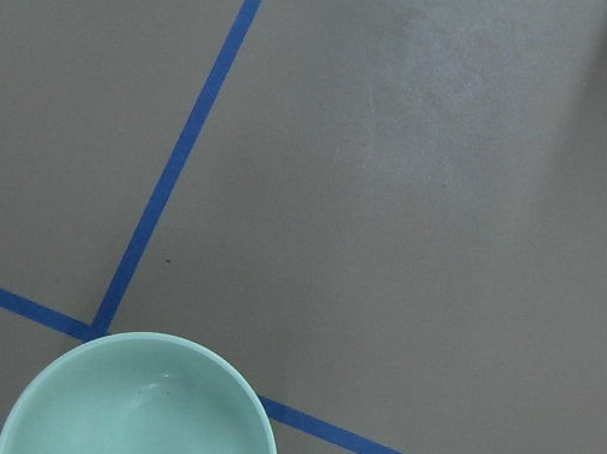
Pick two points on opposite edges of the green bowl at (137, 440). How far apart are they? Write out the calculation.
Physical size: about 12.9 cm
Edges: (0, 437), (272, 437)
Apparent size = 272 - 0 = 272 px
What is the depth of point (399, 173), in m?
0.347
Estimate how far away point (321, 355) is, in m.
0.334
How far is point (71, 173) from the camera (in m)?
0.335
